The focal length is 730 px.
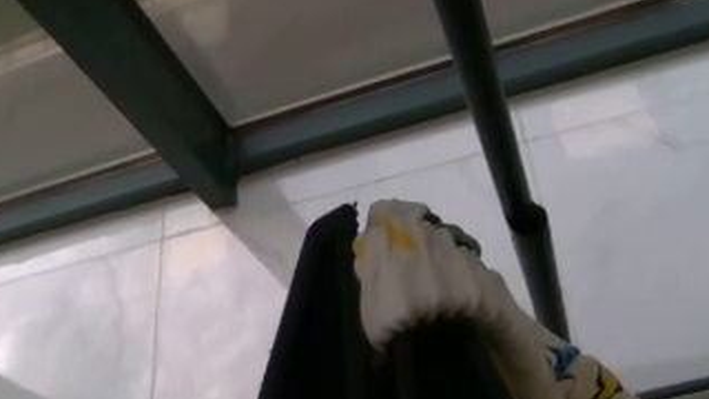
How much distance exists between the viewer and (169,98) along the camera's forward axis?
121.8 centimetres

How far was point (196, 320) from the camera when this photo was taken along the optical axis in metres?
1.281

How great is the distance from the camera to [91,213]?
56.11 inches

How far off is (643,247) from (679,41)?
0.374m

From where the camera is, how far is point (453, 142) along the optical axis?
1.327m

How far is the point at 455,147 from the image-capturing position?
1.321 m

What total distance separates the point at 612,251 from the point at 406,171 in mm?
373

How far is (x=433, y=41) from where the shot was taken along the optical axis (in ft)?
4.344

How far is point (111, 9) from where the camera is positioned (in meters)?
1.062

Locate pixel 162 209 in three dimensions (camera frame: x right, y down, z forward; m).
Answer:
(-0.383, 0.021, 1.409)

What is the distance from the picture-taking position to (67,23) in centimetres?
100.5

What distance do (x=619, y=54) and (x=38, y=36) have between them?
974 millimetres

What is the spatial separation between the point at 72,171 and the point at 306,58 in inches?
21.65

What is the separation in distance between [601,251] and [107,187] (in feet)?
3.026

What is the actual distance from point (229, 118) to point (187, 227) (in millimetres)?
228

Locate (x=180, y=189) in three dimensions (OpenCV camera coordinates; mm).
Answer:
(-348, -18, 1414)

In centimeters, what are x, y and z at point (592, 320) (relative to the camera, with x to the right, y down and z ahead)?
(36.2, 18.7, 113.0)

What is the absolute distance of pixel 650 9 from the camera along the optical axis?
50.54 inches
